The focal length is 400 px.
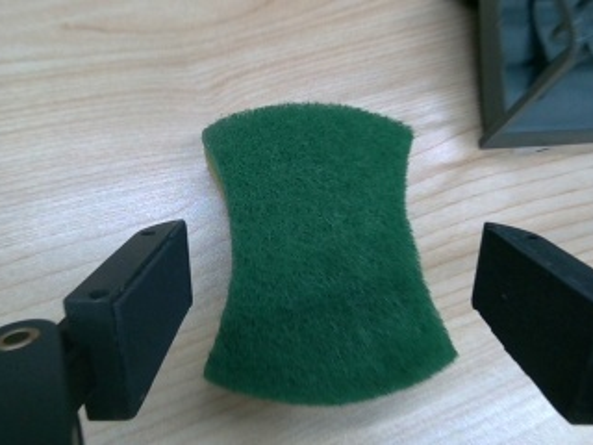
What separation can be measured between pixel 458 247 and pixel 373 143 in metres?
0.059

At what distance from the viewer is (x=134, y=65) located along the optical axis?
6.80 inches

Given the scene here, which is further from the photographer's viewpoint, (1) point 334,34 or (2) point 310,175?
(1) point 334,34

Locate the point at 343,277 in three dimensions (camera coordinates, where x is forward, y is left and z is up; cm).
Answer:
(12.5, -1.5, -1.7)

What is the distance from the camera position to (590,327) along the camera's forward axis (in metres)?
0.066

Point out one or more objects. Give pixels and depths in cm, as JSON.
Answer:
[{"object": "basket", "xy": [579, 84], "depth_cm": 17.1}, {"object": "green scouring sponge", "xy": [323, 254], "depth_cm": 12.7}]

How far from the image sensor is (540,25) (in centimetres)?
16.5

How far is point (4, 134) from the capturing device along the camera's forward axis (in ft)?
0.516

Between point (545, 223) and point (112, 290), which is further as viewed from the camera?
point (545, 223)

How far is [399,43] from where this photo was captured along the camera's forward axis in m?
0.193

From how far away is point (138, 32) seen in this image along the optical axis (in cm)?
17.8

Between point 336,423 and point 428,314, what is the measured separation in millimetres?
52

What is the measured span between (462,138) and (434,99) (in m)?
0.022

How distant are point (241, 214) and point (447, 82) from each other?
0.406 feet

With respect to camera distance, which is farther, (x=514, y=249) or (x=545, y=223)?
(x=545, y=223)

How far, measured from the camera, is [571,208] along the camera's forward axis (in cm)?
17.5

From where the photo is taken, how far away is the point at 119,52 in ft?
0.571

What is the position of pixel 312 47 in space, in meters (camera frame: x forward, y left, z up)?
(0.186, -0.007, 0.081)
